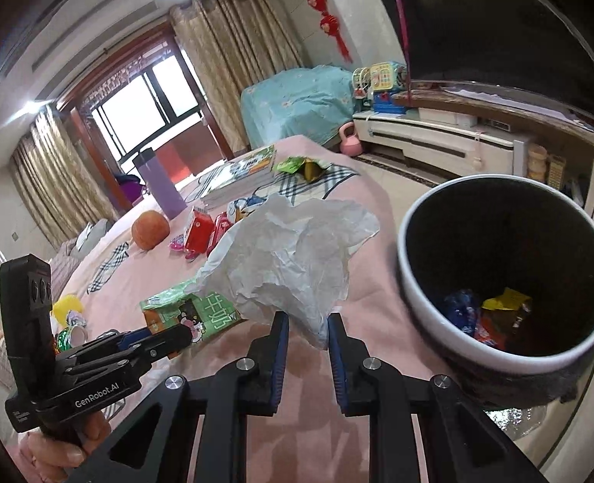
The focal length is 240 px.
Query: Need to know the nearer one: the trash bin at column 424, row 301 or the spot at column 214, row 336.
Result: the trash bin at column 424, row 301
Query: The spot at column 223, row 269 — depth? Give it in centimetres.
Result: about 11.2 centimetres
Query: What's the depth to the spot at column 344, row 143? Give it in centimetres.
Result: about 163.3 centimetres
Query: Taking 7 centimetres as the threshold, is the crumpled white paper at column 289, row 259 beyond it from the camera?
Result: yep
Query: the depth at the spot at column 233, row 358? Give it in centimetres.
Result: about 17.3 centimetres
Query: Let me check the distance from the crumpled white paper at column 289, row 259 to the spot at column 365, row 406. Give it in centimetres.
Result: about 7.6 centimetres
